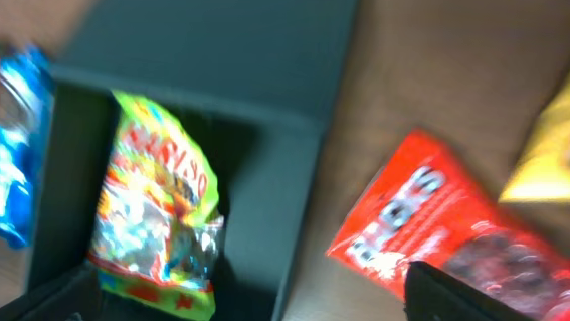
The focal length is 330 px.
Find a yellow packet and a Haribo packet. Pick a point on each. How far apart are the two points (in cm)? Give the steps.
Yellow packet: at (539, 183), depth ≈ 21.2 cm
Haribo packet: at (160, 220), depth ≈ 26.9 cm
Difference across the image ≈ 26.6 cm
Depth difference = 26.9 − 21.2 = 5.7 cm
Distance = √(difference across the image² + depth difference²) = √(26.6² + 5.7²) = 27.2 cm
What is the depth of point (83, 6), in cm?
31.1
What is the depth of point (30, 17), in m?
0.325
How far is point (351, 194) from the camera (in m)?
0.268
